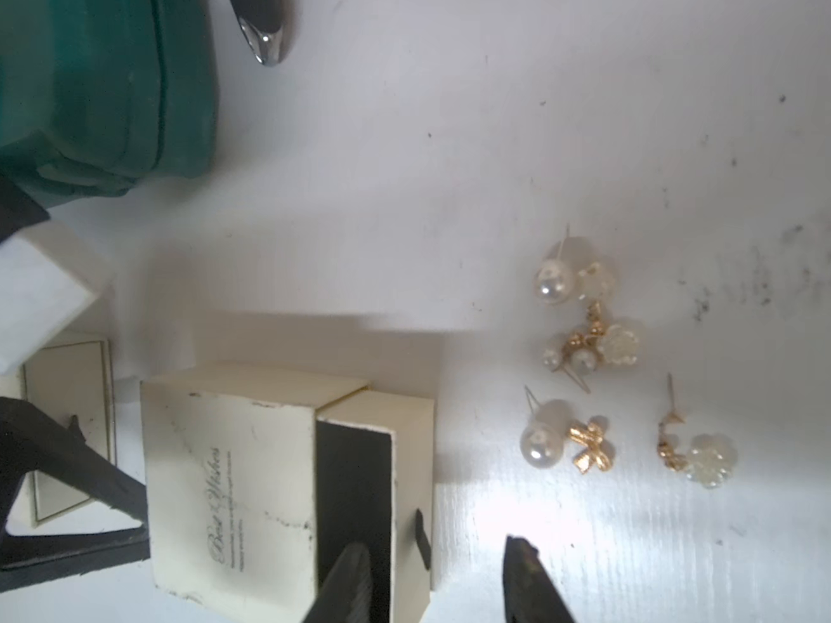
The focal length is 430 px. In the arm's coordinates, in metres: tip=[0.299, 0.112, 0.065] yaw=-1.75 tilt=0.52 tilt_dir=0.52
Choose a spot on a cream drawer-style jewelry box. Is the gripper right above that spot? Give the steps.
Cream drawer-style jewelry box: at (286, 459)
Spot straight below the gripper: (481, 475)
Gap right in the image ≈ -0.049 m
Gap up in the image ≈ 0.013 m
Image right, in the arm's axes = (cos(yaw), sin(yaw)) = (cos(-1.75), sin(-1.75)) = (-0.178, -0.984)
Image up, in the arm's axes = (-sin(yaw), cos(yaw)) = (0.984, -0.178)
Move = gap right × image right + gap up × image up = -0.049 × (-0.178, -0.984) + 0.013 × (0.984, -0.178) = (0.022, 0.046) m
Target = tip + move = (0.299, 0.112) + (0.022, 0.046) = (0.321, 0.158) m
Distance to move = √(0.022² + 0.046²) = 0.051 m
Lined up (within 0.02 m)? 0.051 ≥ 0.02, so no
